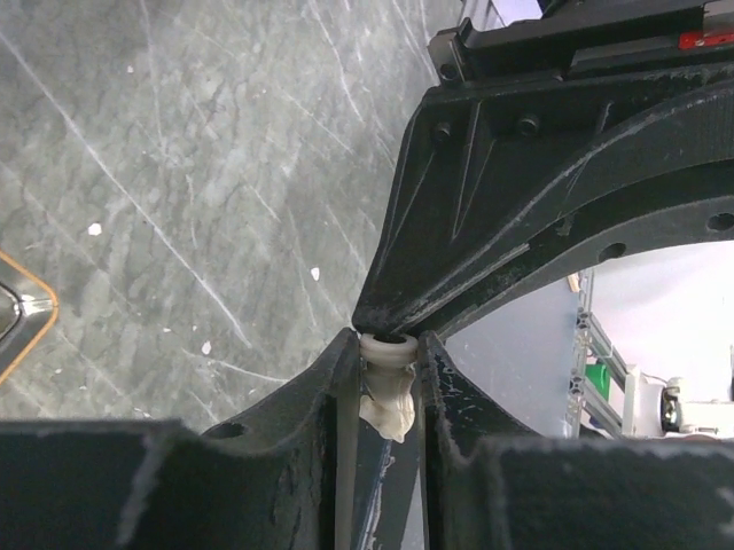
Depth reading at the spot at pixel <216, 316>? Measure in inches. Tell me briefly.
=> The spot at pixel <216, 316> sits 13.0 inches from the camera.
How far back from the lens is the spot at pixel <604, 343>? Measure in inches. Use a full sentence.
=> In this image, the depth of the spot at pixel <604, 343> is roughly 35.9 inches.
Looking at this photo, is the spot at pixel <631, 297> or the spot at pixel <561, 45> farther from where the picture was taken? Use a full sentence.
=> Comparing how far the spot at pixel <631, 297> and the spot at pixel <561, 45> are from the camera, the farther is the spot at pixel <631, 297>.
